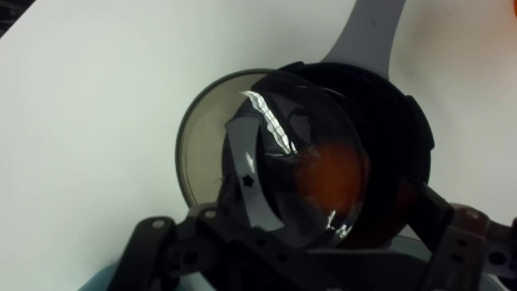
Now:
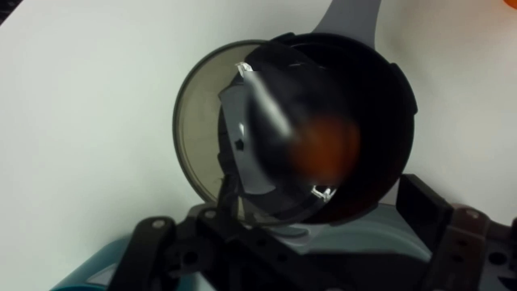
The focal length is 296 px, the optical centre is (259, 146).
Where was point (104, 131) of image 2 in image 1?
[103, 150]
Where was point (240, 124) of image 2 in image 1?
[247, 155]
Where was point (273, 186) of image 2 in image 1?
[279, 224]
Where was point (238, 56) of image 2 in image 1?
[245, 85]
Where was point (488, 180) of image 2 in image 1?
[501, 209]
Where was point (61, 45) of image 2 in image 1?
[60, 61]
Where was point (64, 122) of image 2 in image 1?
[61, 140]
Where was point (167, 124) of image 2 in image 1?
[168, 144]
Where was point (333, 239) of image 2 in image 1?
hidden
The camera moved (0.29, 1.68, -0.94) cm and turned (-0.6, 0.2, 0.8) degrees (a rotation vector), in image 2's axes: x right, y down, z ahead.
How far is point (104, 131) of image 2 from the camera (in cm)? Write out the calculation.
Same point in image 1: (103, 150)
Lens distortion: small
Corrected for the turn = (103, 150) rotated by (0.6, -0.2, -0.8) degrees = (102, 149)
Disparity in y = 149 - 131 = 18 px
Pixels from centre = 149 - 146 = 3 px
Depth = (focal length * move down - pixels from centre * move ahead) / disparity = (296 * 1.68 - 3 * (-0.94)) / 18 = (497.28 - (-2.82)) / 18 = 500.1 / 18 = 27.8 cm
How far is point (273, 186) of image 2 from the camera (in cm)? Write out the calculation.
Same point in image 1: (279, 224)
Lens distortion: small
Corrected for the turn = (279, 224) rotated by (0.6, -0.2, -0.8) degrees = (279, 220)
Disparity in y = 220 - 186 = 34 px
Pixels from centre = 220 - 146 = 74 px
Depth = (focal length * move down - pixels from centre * move ahead) / disparity = (296 * 1.68 - 74 * (-0.94)) / 34 = (497.28 - (-69.56)) / 34 = 566.84 / 34 = 16.7 cm
